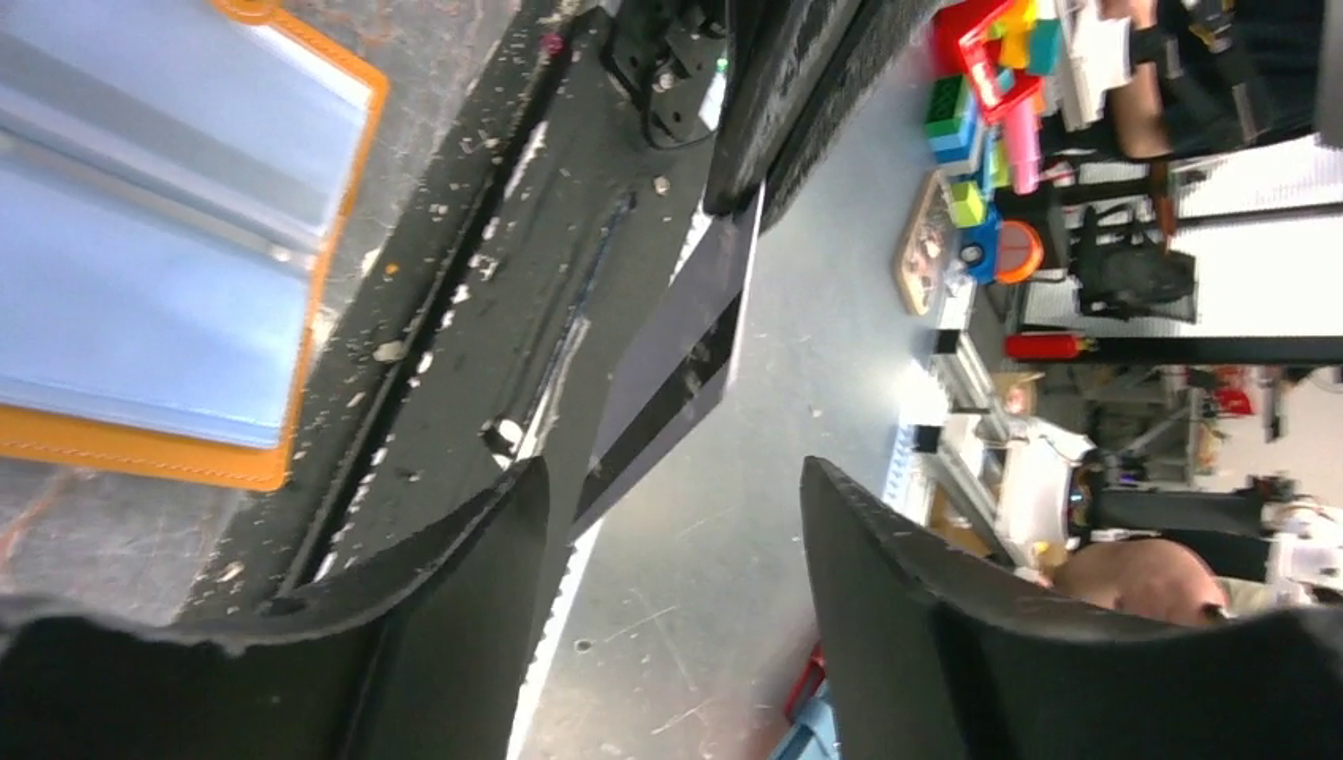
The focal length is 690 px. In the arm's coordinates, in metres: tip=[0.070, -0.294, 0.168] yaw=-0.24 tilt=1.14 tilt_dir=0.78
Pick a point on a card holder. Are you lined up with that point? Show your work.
Card holder: at (48, 436)
Spot straight below the gripper: (345, 433)
Gap right in the image ≈ -0.087 m
Gap up in the image ≈ 0.006 m
Image right, in the arm's axes = (cos(yaw), sin(yaw)) = (cos(-0.24), sin(-0.24)) = (0.971, -0.238)
Image up, in the arm's axes = (-sin(yaw), cos(yaw)) = (0.238, 0.971)
Move = gap right × image right + gap up × image up = -0.087 × (0.971, -0.238) + 0.006 × (0.238, 0.971) = (-0.083, 0.027) m
New position = tip + move = (0.070, -0.294) + (-0.083, 0.027) = (-0.013, -0.267) m
Length of the move = √((-0.083)² + 0.027²) = 0.087 m
Lined up (within 0.02 m)? 0.087 ≥ 0.02, so no
